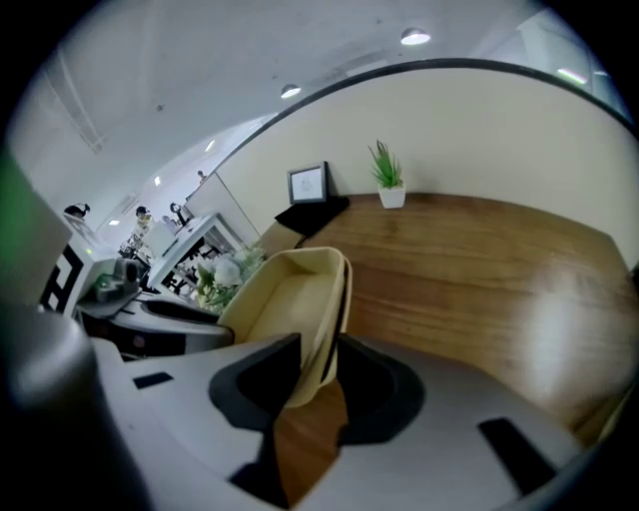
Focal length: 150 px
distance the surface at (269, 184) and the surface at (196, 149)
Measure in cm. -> 584.3
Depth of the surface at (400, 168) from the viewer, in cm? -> 28.0
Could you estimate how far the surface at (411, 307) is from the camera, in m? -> 0.158
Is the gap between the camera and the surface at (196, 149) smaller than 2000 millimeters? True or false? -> False.
